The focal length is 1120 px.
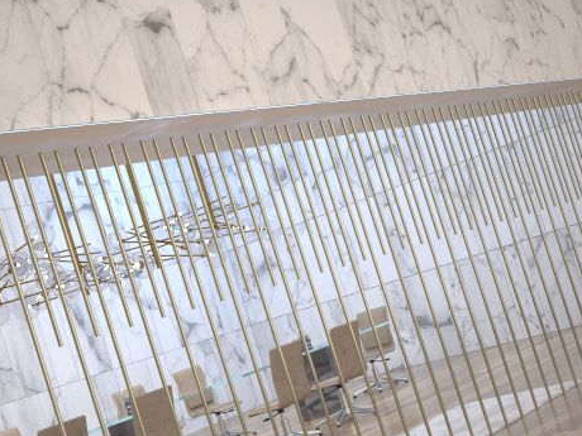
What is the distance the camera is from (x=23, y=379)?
1440 centimetres

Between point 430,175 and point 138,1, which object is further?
point 430,175

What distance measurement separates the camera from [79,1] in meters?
5.84

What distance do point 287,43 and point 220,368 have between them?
10.7 meters

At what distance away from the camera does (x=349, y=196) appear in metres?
16.4

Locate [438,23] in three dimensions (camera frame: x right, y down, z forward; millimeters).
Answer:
(1099, -1452, 8550)

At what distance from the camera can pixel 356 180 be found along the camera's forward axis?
16261mm

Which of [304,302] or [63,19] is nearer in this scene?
[63,19]

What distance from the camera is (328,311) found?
55.4 feet

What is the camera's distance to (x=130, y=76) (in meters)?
5.96

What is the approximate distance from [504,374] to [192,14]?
6430 mm

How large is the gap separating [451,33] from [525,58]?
3.62 ft

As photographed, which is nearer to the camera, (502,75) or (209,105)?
(209,105)

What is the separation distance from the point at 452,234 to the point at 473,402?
5.57m

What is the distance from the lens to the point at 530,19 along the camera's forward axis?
32.0ft

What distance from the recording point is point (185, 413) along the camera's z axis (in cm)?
1632

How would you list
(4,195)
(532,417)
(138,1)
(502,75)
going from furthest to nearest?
(4,195)
(502,75)
(532,417)
(138,1)

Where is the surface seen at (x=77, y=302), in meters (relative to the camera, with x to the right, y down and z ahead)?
(-2.96, 1.18, 15.44)

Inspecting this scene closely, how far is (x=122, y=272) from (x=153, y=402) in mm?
1615

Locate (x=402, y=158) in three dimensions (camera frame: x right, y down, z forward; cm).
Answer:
(81, -43, 818)

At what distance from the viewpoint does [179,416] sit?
16.2 m

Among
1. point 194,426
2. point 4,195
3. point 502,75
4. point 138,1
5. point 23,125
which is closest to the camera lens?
point 23,125

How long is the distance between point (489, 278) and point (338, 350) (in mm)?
4194
